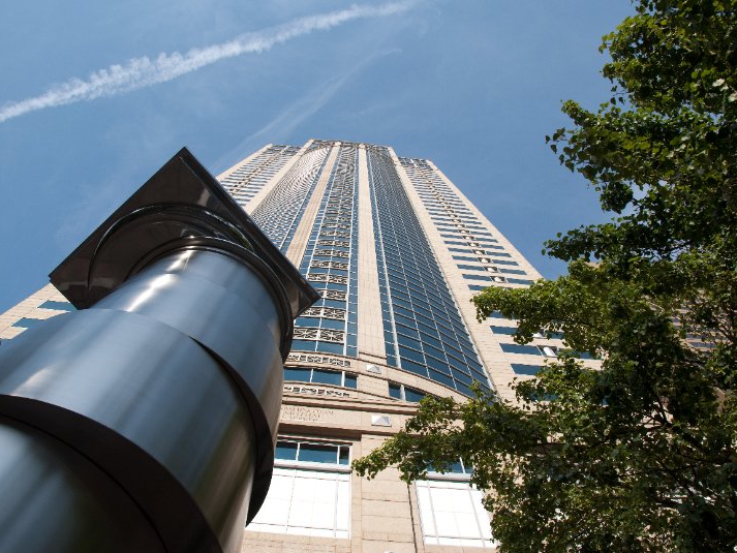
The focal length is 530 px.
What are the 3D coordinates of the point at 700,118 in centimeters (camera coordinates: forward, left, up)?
(686, -433, 206)

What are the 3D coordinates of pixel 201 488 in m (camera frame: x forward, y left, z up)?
(2.81, 0.89, -1.13)

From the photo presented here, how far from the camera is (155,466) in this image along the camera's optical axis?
106 inches

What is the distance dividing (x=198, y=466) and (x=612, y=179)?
6.66 m

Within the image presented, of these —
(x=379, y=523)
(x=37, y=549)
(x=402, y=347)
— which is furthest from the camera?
(x=402, y=347)

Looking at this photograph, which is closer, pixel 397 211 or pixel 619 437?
pixel 619 437

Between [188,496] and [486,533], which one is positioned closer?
[188,496]

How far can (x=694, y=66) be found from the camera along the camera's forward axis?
23.2ft

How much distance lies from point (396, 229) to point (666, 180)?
3979 cm

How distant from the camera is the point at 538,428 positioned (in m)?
7.25

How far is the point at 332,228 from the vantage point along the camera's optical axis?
41.0 meters

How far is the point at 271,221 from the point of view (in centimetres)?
4474

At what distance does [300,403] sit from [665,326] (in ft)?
36.9

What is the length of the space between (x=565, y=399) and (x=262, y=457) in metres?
5.15

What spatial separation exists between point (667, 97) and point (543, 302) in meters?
3.63

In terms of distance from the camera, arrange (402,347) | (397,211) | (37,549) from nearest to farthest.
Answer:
(37,549) → (402,347) → (397,211)

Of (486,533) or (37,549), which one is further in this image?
(486,533)

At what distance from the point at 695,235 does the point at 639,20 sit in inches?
147

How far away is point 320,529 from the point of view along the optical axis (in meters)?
12.4

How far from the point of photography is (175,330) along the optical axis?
3.44 metres

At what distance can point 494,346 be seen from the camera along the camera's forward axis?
1158 inches

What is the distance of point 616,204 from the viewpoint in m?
8.38

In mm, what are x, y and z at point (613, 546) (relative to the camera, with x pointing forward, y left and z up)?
(6382, -2972, -3272)
